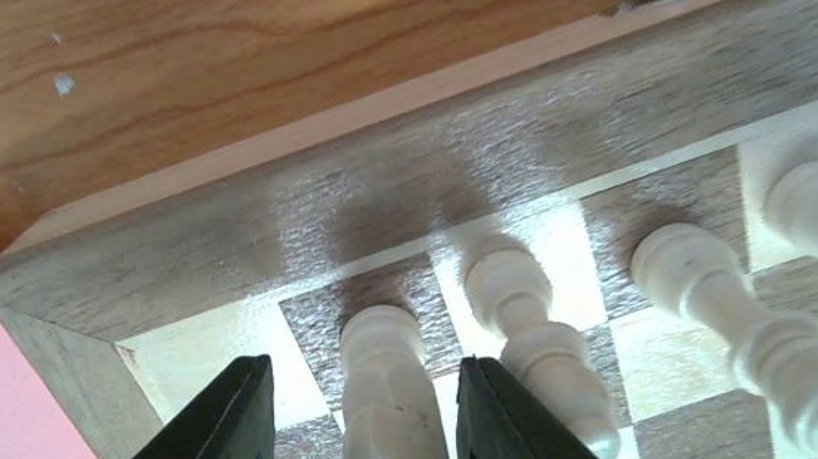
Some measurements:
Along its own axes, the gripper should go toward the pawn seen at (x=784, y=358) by 59 mm to the right and 14 mm up.
